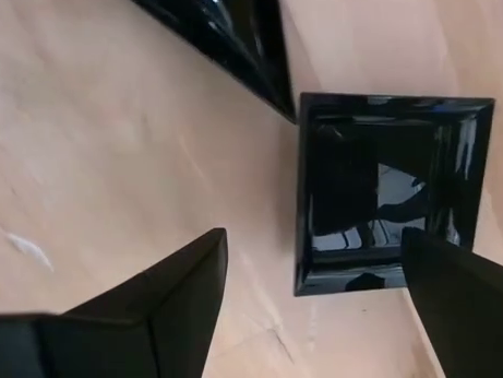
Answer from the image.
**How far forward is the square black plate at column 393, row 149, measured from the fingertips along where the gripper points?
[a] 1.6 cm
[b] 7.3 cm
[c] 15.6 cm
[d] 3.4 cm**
[a]

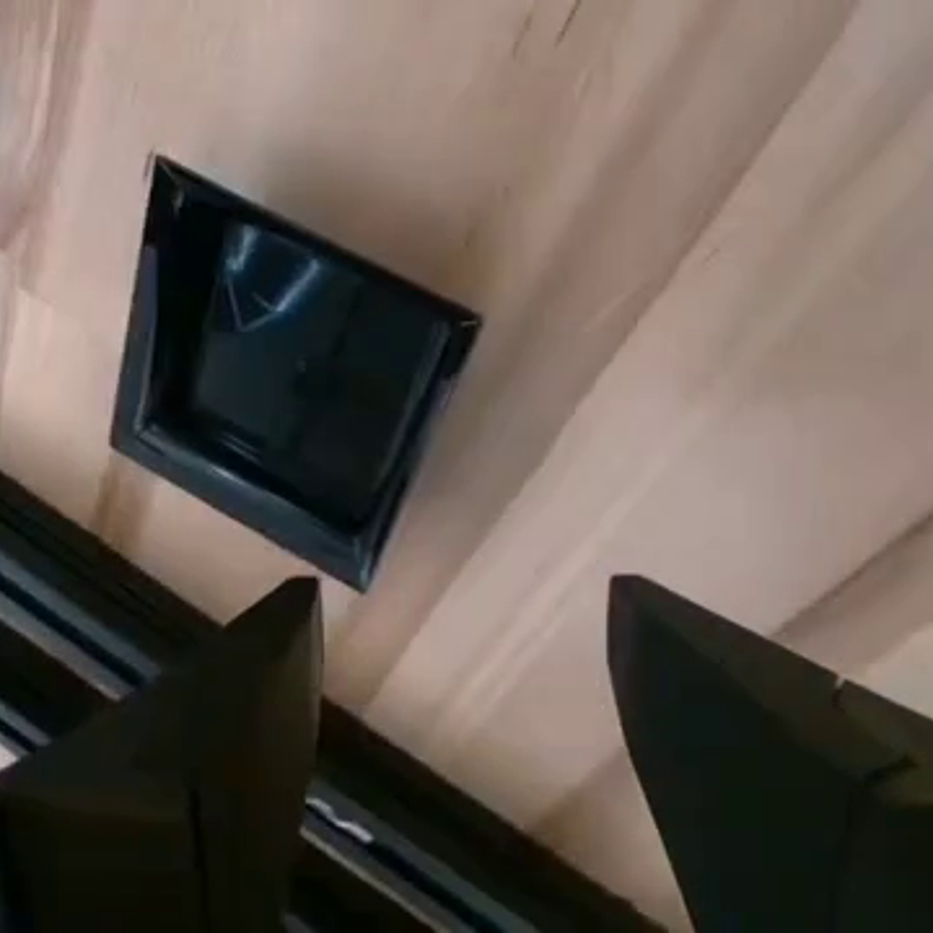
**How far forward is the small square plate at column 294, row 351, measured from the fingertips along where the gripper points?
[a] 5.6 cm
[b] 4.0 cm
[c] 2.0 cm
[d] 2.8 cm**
[a]

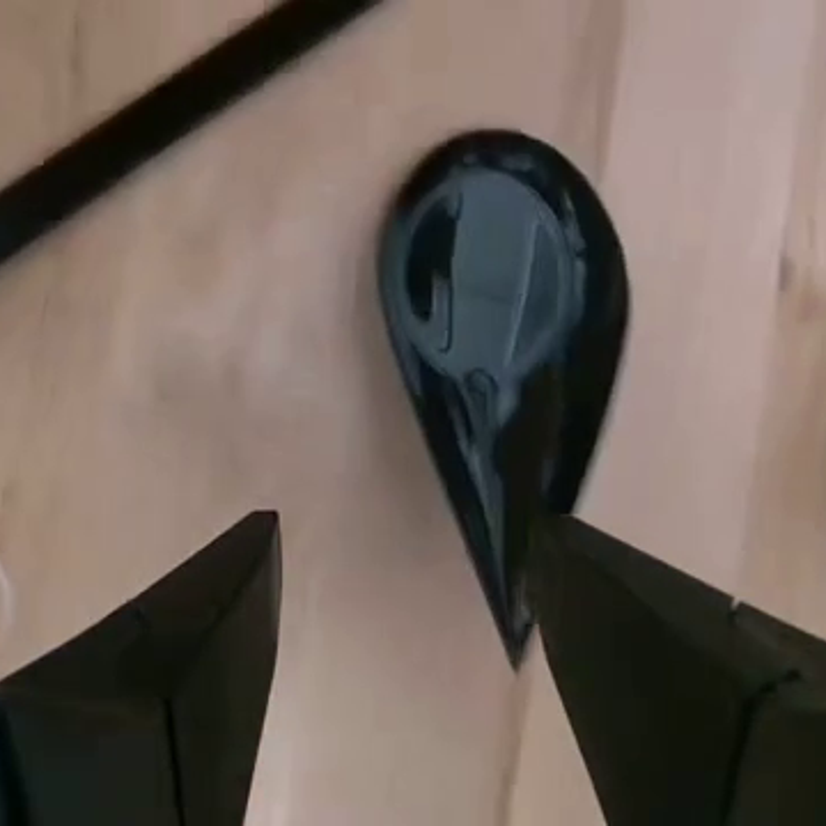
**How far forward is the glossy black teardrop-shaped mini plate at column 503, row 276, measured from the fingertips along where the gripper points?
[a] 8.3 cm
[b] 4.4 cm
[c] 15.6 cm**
[b]

